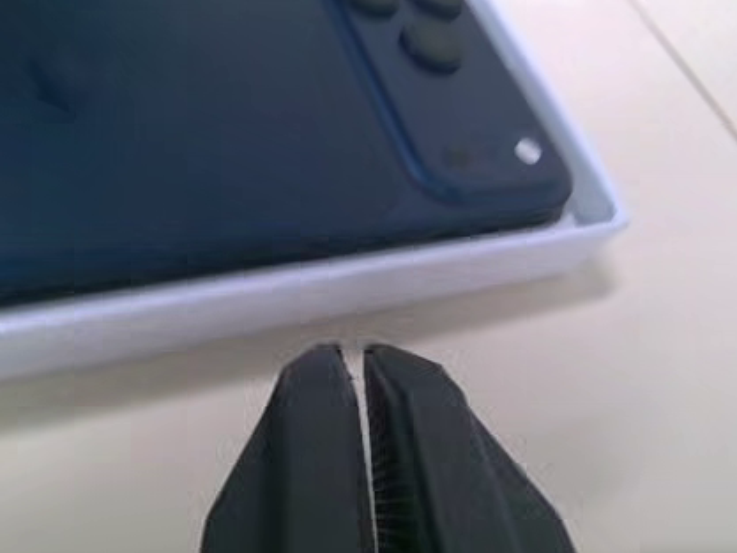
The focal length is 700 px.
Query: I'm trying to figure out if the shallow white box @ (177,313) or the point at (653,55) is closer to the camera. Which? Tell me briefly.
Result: The shallow white box @ (177,313), it seems.
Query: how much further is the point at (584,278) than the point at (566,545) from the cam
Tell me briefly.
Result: 4.6in.
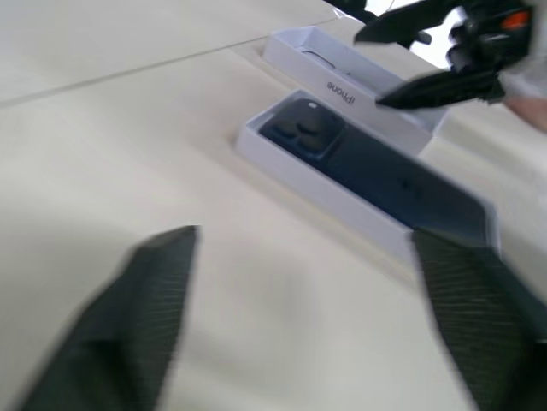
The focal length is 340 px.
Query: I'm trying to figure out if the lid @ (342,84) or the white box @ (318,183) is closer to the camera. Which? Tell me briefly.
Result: The white box, it seems.
